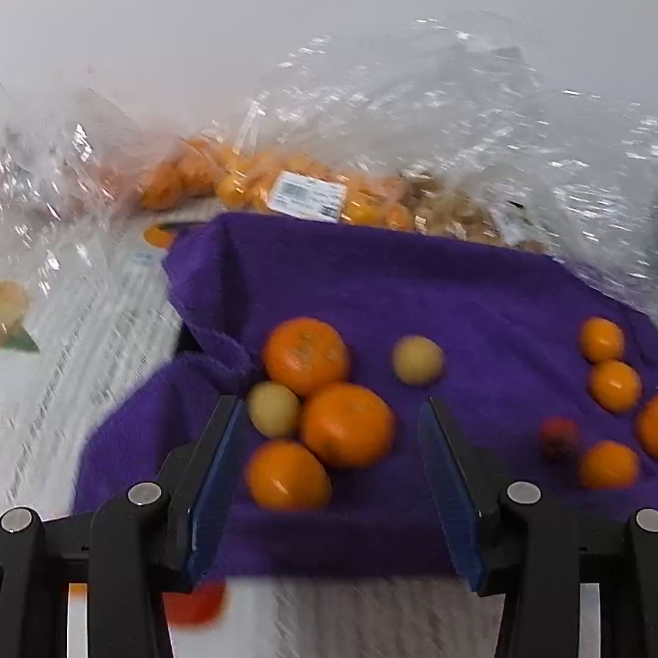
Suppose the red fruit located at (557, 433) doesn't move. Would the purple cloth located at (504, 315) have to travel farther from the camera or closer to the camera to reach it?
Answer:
closer
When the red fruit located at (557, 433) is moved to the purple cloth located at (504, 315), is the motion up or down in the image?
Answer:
up
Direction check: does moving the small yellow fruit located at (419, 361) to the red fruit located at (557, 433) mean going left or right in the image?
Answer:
right
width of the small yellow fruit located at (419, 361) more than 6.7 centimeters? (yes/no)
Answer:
no
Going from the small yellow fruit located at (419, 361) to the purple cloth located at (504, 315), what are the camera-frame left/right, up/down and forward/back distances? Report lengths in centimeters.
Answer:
right 7.9, up 2.0, forward 7.6
